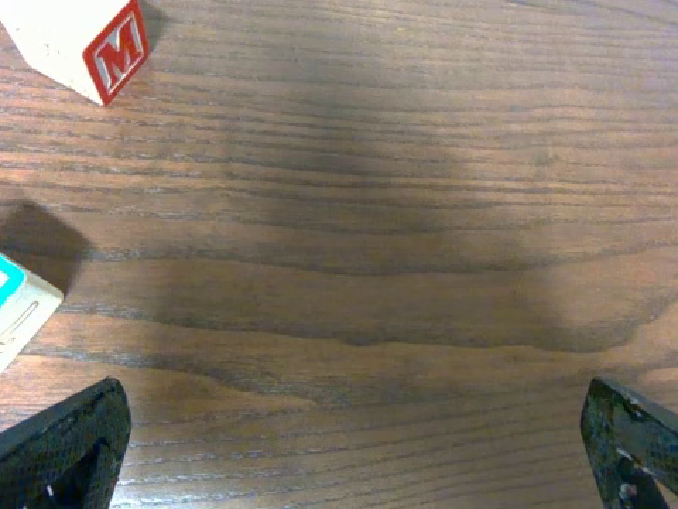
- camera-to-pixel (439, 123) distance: 20 centimetres.
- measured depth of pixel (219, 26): 19 centimetres.
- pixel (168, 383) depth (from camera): 15 centimetres.
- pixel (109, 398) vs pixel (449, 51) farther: Pixel (449, 51).
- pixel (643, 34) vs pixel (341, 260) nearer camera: Pixel (341, 260).
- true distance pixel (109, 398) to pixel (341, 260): 10 centimetres.
